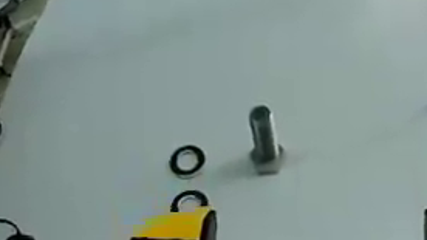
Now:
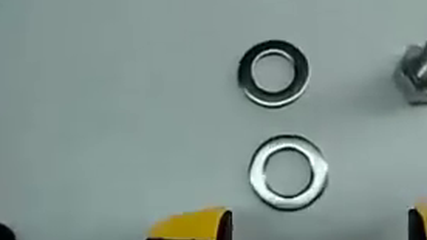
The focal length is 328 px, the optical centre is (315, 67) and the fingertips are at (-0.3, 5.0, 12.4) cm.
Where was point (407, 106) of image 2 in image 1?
[257, 175]
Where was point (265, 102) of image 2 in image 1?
[182, 176]
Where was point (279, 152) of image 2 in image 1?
[187, 200]
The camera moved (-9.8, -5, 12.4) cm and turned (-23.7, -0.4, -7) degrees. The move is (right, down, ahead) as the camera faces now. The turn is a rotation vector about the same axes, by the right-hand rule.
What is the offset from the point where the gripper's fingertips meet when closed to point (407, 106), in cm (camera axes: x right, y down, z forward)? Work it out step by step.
Same point in image 1: (257, 175)
Lens distortion: small
Without the rotation = (257, 175) rotated by (23.7, 0.4, 7) degrees = (258, 29)
Parallax in x = 258 - 407 = -149 px
Pixels from centre = 258 - 315 = -57 px
Depth = (focal length * move right - pixels from centre * move ahead) / parallax = (328 * (-9.8) - (-57) * 12.4) / (-149) = (-3214.4 - (-706.8)) / (-149) = -2507.6 / (-149) = 16.8 cm
Right of the camera: about 4.9 cm
Down from the camera: about 2.0 cm
Offset = (right, down, depth) - fingertips = (4.9, 2.0, 16.8) - (-0.3, 5.0, 12.4) = (5.2, -3.0, 4.4) cm
Would the fingertips close on that exact spot? no
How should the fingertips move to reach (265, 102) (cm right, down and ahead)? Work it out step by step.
Same point in image 1: (182, 176)
Lens distortion: too large to triangulate
Estimated depth: about 15.8 cm
Right of the camera = (x - centre x) * depth / focal length = (265 - 315) * 15.8 / 328 = -2.4 cm
Down from the camera = (y - centre y) * depth / focal length = (102 - 67) * 15.8 / 328 = 1.7 cm
Offset = (right, down, depth) - fingertips = (-2.4, 1.7, 15.8) - (-0.3, 5.0, 12.4) = (-2.1, -3.3, 3.4) cm
Would the fingertips close on that exact spot? no
